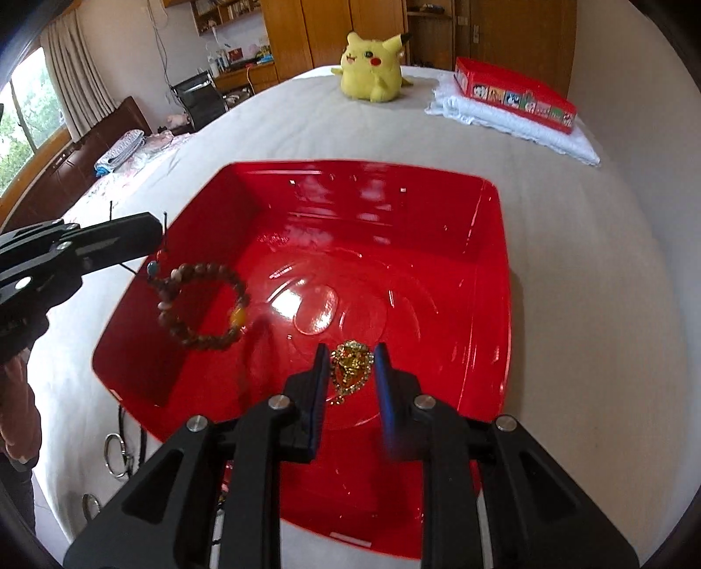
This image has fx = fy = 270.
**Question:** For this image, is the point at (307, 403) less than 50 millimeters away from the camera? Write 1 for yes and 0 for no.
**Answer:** 0

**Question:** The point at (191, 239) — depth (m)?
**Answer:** It's 0.210 meters away.

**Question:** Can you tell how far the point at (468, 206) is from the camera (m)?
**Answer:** It's 0.192 meters away.

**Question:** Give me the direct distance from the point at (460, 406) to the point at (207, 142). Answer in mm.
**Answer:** They're about 604 millimeters apart.

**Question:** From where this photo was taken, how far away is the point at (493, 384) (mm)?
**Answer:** Estimated at 109 millimeters.

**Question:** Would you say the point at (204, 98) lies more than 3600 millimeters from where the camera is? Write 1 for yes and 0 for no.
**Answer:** 0

